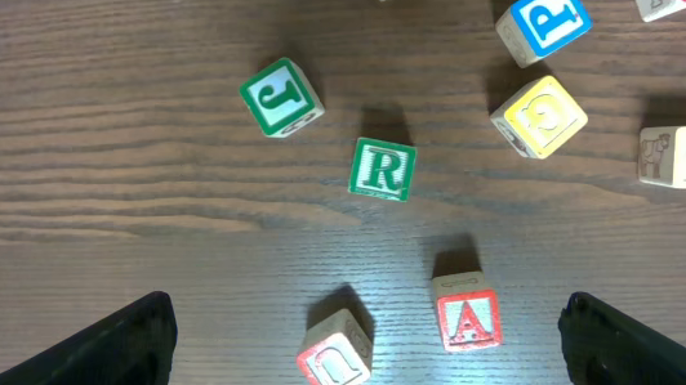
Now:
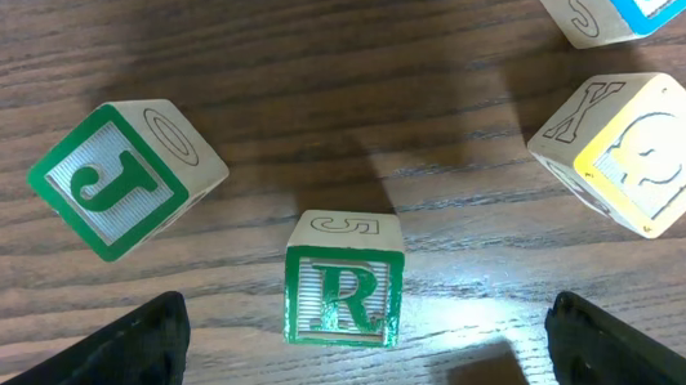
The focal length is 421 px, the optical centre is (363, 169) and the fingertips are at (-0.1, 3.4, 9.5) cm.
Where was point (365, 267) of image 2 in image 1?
[395, 154]
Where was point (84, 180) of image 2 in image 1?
[265, 93]
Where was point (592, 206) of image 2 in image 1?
[520, 152]
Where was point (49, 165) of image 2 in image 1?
[250, 84]
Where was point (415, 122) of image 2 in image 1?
[430, 96]
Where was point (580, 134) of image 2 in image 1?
[510, 103]
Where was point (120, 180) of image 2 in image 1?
[283, 95]
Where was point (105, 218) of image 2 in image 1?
[271, 112]
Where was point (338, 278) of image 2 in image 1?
[381, 160]
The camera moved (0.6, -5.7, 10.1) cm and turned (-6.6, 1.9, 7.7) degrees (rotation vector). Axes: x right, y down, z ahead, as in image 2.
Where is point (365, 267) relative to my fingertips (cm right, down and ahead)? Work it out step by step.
Match in image 1: (395, 154)
Lens distortion: small
Without the rotation = (395, 154) rotated by (6.6, -1.9, -7.7) degrees = (376, 102)
Shift in y = 102 - 267 = -165 px
Pixels from centre = 102 - 169 = -67 px
Depth = (focal length × move down - pixels from centre × move ahead) / shift = (421 × (-5.7) - (-67) × 10.1) / (-165) = (-2399.7 - (-676.7)) / (-165) = -1723 / (-165) = 10.4 cm
Right of the camera = (x - centre x) × depth / focal length = (365 - 363) × 10.4 / 421 = 0.0 cm
Down from the camera = (y - centre y) × depth / focal length = (267 - 169) × 10.4 / 421 = 2.4 cm
From the fingertips = (right, down, depth) - fingertips = (0.0, 2.4, 10.4) - (-0.1, 3.4, 9.5) = (0.1, -1.0, 0.9) cm
Is that point where the fingertips would close? maybe
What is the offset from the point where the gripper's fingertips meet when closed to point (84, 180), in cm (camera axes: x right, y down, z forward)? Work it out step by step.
Match in image 1: (265, 93)
Lens distortion: small
Without the rotation = (265, 93) rotated by (6.6, -1.9, -7.7) degrees = (234, 56)
Shift in x = 234 - 84 = 150 px
Pixels from centre = 234 - 363 = -129 px
Depth = (focal length × move right - pixels from centre × move ahead) / shift = (421 × 0.6 - (-129) × 10.1) / 150 = (252.6 - (-1302.9)) / 150 = 1555.5 / 150 = 10.4 cm
Right of the camera = (x - centre x) × depth / focal length = (84 - 363) × 10.4 / 421 = -6.9 cm
Down from the camera = (y - centre y) × depth / focal length = (180 - 169) × 10.4 / 421 = 0.3 cm
From the fingertips = (right, down, depth) - fingertips = (-6.9, 0.3, 10.4) - (-0.1, 3.4, 9.5) = (-6.8, -3.1, 0.9) cm
Is that point where the fingertips would close? no
